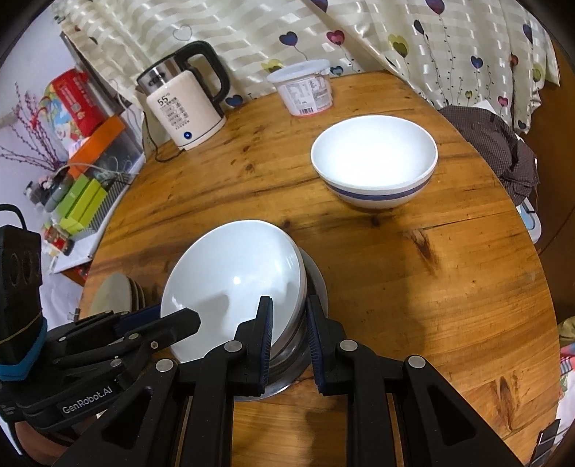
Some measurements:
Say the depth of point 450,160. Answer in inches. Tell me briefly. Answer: The distance from the camera to point 450,160 is 8.2 inches.
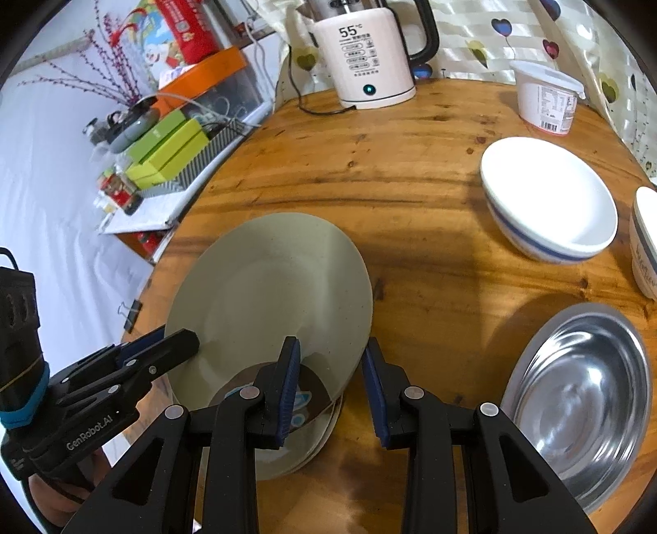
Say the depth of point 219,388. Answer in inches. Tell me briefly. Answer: The distance from the camera to point 219,388 is 5.4 inches.
